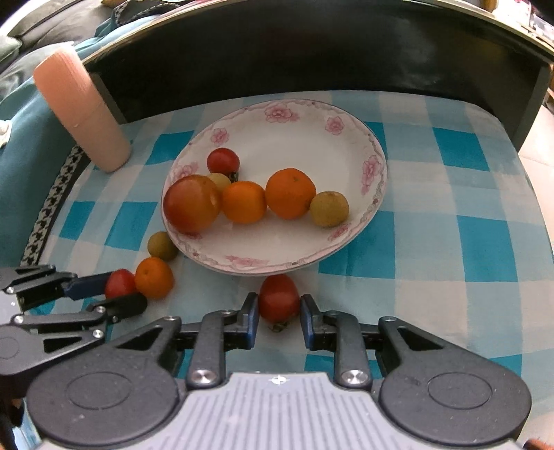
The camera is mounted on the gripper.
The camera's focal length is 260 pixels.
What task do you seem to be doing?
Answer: You seem to be picking up small fruits or vegetables and putting them on the plate.
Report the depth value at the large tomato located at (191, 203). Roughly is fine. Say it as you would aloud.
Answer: sixteen centimetres
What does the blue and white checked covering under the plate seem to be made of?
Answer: Fabric
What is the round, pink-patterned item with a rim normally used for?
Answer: Serving or holding food
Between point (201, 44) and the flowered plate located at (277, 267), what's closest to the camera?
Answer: the flowered plate located at (277, 267)
